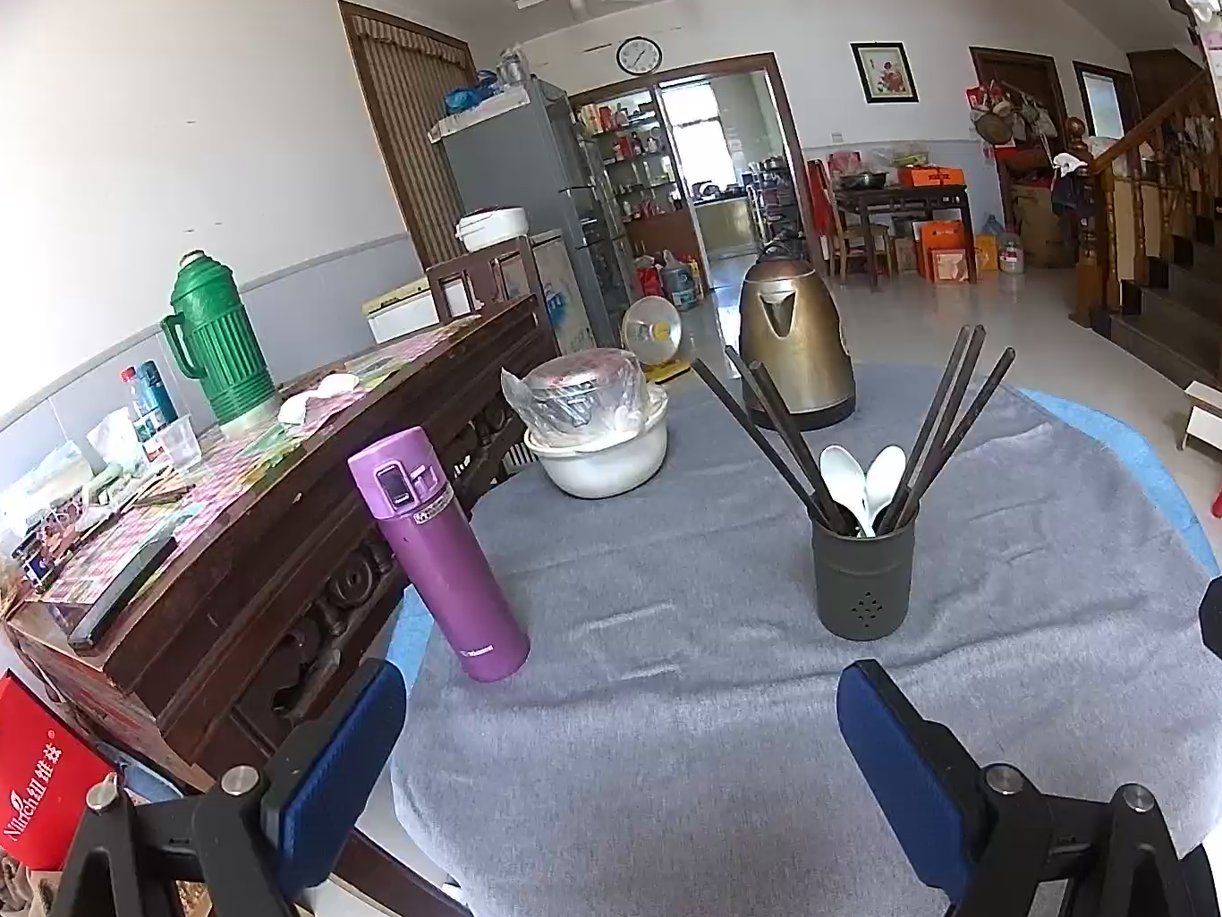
Should a rope on the dark chopstick at (804,496) be pulled leftwards to centre it in the frame? Answer: Yes
Moving sideways, through which edge could the purple bottle at (402,480) leave the frame after the shorter trip: right or left? Answer: Left
Suppose the brass kettle at (789,331) and the purple bottle at (402,480) swapped positions. From the camera's view, which side of the purple bottle at (402,480) would the brass kettle at (789,331) sit on, right or left? Answer: Left
When a scanner sweeps this picture from top to bottom, does it reach the brass kettle at (789,331) later than the dark chopstick at (804,496)? Answer: No
